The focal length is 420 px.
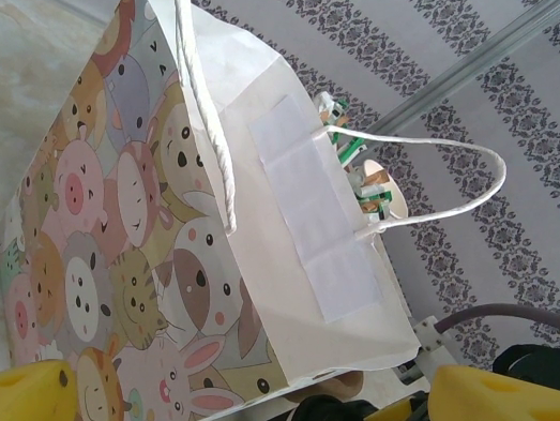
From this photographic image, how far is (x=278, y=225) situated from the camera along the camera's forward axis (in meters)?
0.285

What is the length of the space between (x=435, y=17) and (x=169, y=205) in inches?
31.67

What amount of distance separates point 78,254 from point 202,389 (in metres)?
0.125

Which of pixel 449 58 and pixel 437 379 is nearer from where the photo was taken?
pixel 437 379

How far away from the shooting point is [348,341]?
242 mm

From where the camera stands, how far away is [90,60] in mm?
240

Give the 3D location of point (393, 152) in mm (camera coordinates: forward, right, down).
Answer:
(1038, 270, -138)

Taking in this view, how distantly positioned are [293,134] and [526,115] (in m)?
0.742

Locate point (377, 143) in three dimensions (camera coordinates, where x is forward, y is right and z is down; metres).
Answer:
(1.074, 0.240, -0.166)

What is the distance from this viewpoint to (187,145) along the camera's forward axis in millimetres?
175

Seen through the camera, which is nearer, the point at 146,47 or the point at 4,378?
the point at 4,378

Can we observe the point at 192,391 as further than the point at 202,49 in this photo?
No

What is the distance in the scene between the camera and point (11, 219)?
32.4 cm

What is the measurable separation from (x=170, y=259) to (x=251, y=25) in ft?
2.106

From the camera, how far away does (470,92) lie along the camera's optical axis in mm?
938

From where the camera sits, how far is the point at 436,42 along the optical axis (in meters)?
0.875

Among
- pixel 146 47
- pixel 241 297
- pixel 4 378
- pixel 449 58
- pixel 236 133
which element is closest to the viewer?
pixel 4 378

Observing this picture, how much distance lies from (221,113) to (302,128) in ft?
0.241

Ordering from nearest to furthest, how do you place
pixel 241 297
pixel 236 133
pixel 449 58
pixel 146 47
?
pixel 241 297 < pixel 146 47 < pixel 236 133 < pixel 449 58

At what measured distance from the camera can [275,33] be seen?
75.7cm

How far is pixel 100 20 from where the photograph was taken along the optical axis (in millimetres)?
625

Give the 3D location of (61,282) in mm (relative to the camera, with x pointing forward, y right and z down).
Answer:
(255, -138, 45)

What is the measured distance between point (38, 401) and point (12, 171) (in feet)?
1.290
